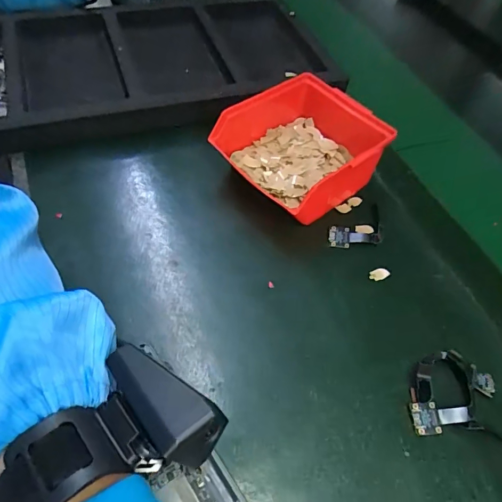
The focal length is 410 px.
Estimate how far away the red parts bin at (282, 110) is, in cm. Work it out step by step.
Endpoints: (235, 104), (354, 195)
Real size ≈ 14.5 cm
Apparent size = √((354 - 235)² + (195 - 104)²) = 150 px
Distance from the camera = focal length · real size / apparent size = 410 · 14.5 / 150 = 39.6 cm
